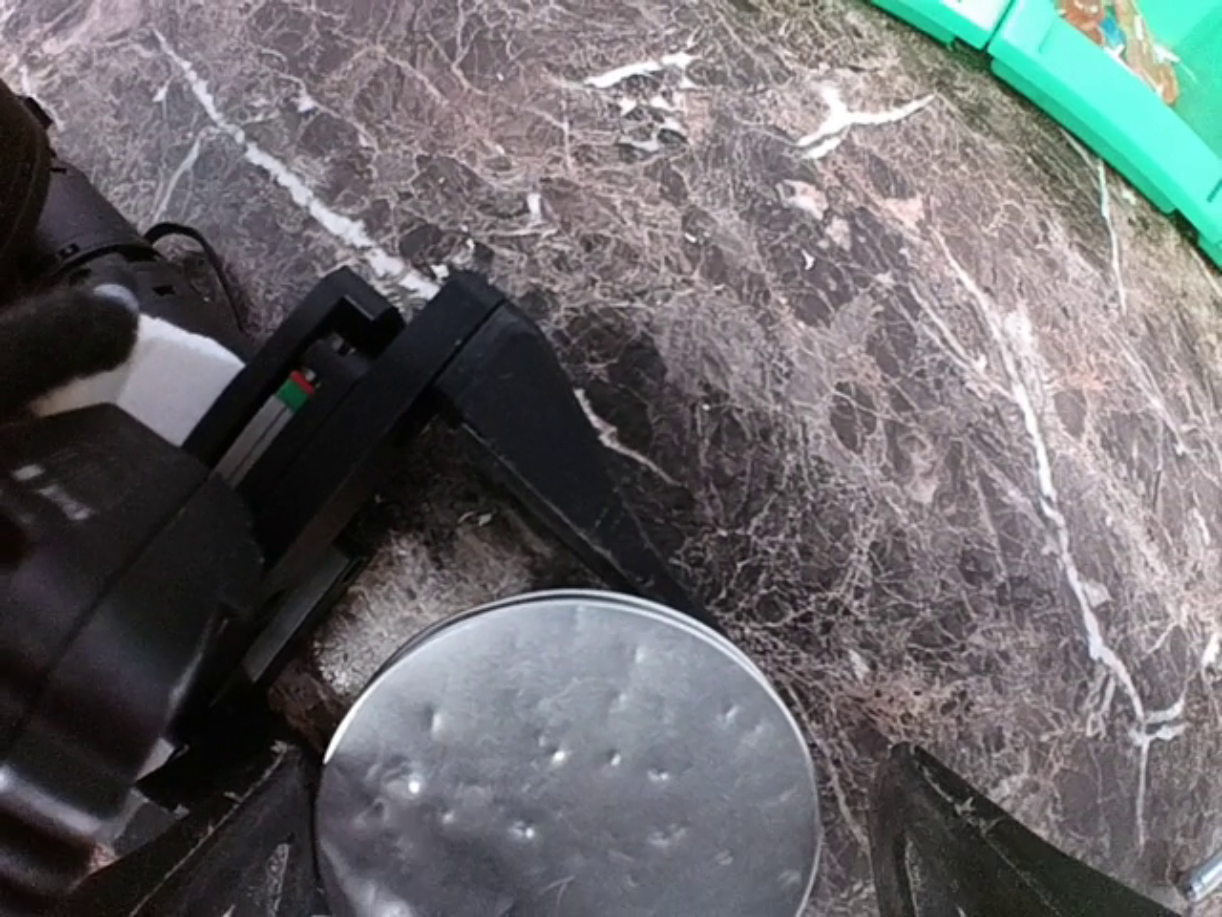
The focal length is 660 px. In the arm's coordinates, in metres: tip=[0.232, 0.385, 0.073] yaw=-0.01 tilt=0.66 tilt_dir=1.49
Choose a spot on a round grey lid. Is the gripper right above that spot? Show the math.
Round grey lid: pixel (562, 753)
Going straight down, the gripper lands at: (595, 791)
Offset right in the image ≈ -0.005 m
Offset up in the image ≈ 0.008 m
Image right, in the arm's axes = (cos(yaw), sin(yaw)) = (cos(-0.01), sin(-0.01)) = (1.000, -0.010)
Image up, in the arm's axes = (-sin(yaw), cos(yaw)) = (0.010, 1.000)
Move = offset right × image right + offset up × image up = -0.005 × (1.000, -0.010) + 0.008 × (0.010, 1.000) = (-0.005, 0.008) m
New position = tip + move = (0.232, 0.385) + (-0.005, 0.008) = (0.227, 0.393) m
Length of the move = √((-0.005)² + 0.008²) = 0.009 m
Lined up (within 0.02 m)? 0.009 < 0.02, so yes
